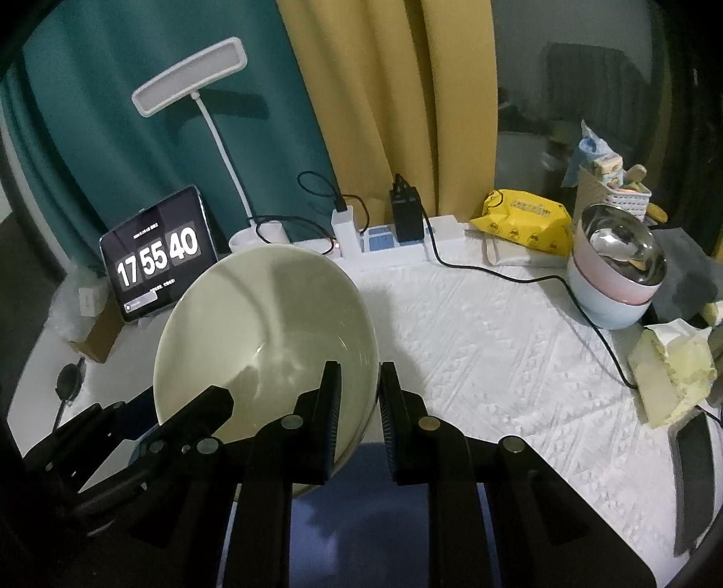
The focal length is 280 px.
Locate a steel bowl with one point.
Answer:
(615, 272)

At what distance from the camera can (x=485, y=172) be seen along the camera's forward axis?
0.329 metres

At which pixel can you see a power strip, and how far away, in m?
[382, 242], 0.375 m

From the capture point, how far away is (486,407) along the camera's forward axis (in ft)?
0.696

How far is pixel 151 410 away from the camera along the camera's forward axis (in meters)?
0.108

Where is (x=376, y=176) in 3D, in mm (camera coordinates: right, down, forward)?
(23, -156, 345)

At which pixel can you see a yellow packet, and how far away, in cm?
(524,222), 29.3 cm

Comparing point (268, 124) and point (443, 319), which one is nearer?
point (443, 319)

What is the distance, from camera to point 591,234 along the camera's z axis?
206mm

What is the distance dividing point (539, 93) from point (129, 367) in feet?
3.117

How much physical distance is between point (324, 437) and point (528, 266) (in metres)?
0.340

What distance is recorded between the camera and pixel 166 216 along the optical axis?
363mm

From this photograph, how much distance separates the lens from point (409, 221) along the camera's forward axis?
0.341 meters

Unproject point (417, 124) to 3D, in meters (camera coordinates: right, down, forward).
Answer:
(0.075, -0.218, 0.303)

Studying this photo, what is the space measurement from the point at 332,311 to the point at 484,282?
0.795 ft

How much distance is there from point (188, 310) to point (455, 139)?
33.2 centimetres

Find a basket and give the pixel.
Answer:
(610, 186)

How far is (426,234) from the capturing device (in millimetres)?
365

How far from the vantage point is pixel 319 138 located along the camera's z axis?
14.29 inches

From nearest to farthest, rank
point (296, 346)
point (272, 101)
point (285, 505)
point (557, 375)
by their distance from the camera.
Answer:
point (285, 505) → point (296, 346) → point (557, 375) → point (272, 101)
